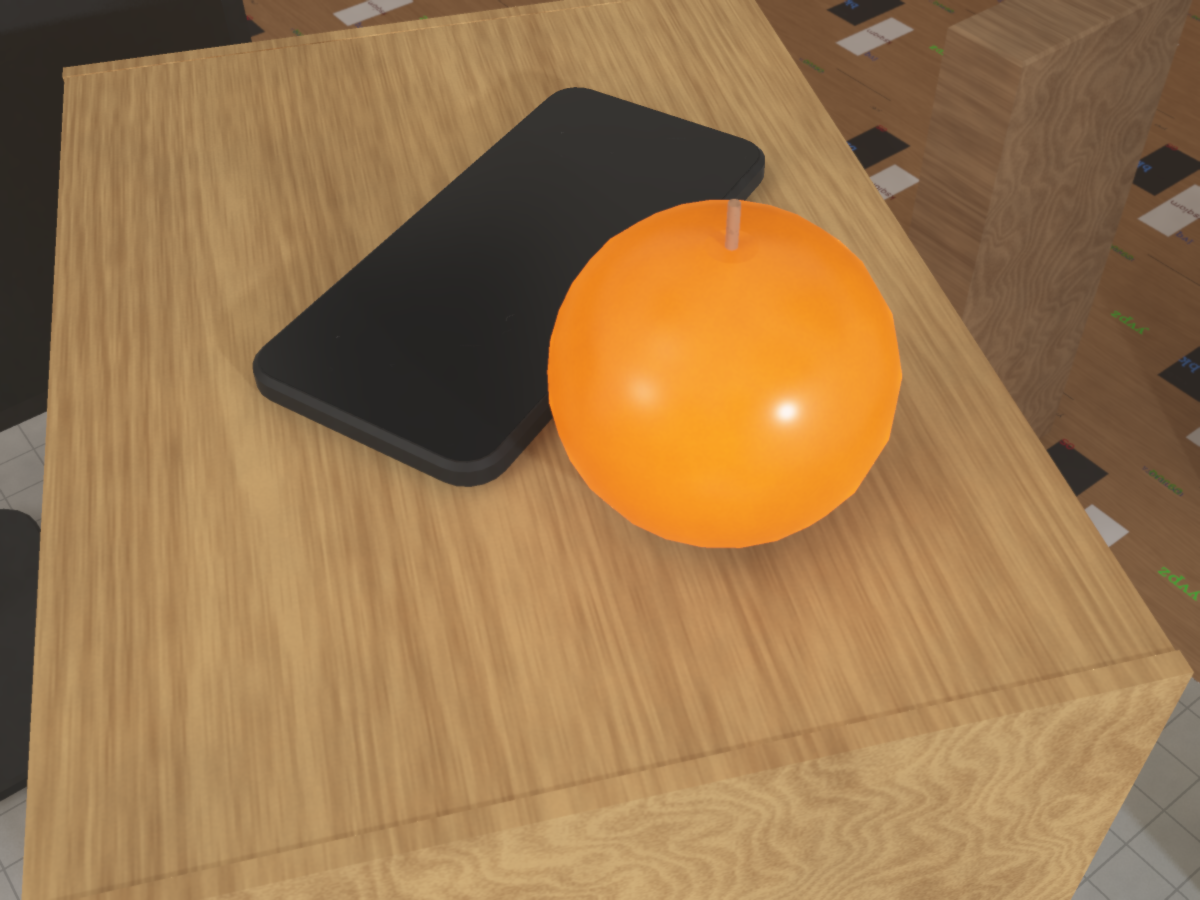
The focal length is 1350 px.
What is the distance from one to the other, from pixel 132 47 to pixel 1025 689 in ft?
1.39

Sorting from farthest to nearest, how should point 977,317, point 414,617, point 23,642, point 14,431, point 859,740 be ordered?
1. point 977,317
2. point 14,431
3. point 23,642
4. point 414,617
5. point 859,740

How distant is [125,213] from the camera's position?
0.38m

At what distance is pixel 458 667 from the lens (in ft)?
0.91

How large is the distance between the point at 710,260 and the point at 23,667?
1.691 ft

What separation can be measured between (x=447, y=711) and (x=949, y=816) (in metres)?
0.11

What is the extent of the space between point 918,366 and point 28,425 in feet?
1.98

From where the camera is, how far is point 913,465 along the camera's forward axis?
31.3 cm

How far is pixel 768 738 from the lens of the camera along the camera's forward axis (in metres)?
0.26

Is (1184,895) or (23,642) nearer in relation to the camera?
(1184,895)

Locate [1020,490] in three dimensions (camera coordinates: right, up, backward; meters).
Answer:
(0.096, -0.009, -0.307)

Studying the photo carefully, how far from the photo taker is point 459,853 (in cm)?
25.4

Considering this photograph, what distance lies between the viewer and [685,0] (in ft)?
1.51

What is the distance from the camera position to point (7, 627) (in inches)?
26.37

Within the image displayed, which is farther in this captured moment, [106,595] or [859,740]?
[106,595]

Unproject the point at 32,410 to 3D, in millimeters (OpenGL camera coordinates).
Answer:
(-251, 17, -598)

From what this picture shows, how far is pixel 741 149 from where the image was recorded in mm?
386

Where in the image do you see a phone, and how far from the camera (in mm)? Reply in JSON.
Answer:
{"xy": [490, 284], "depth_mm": 347}
